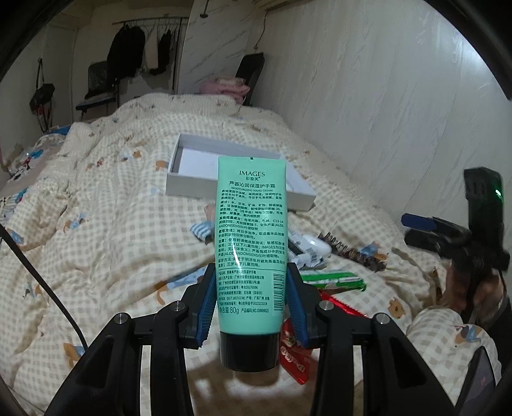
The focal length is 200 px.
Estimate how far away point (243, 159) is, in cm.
12.2
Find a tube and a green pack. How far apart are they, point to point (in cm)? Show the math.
Tube: at (251, 243), depth ≈ 10.7 cm
Green pack: at (333, 280), depth ≈ 17.1 cm
Offset in the image plane ≈ 9.1 cm
Depth offset = 17.1 - 10.7 = 6.4 cm
Distance = √(offset in the image plane² + depth offset²) = √(9.1² + 6.4²) = 11.1 cm
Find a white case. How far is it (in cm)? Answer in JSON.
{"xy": [315, 245], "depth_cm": 24.5}
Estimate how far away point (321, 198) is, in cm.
37.9
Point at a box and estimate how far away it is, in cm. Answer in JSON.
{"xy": [205, 166], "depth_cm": 38.4}
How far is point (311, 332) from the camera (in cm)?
6.5
